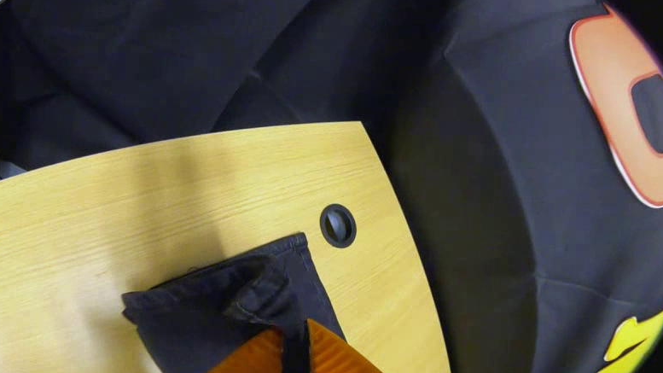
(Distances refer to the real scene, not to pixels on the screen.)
d(point 265,360, point 357,331) ... 24.4 centimetres.
point-to-point distance point 136,88–point 69,197 ... 50.9 centimetres.
point 300,170 z-depth ... 33.7 centimetres.
farther from lens, point 136,88 or point 69,197 ... Point 136,88.
point 357,331 depth estimate ... 29.4 centimetres.
lens-to-point 265,360 distance ... 9.1 centimetres.
point 268,217 depth ... 28.2 centimetres.
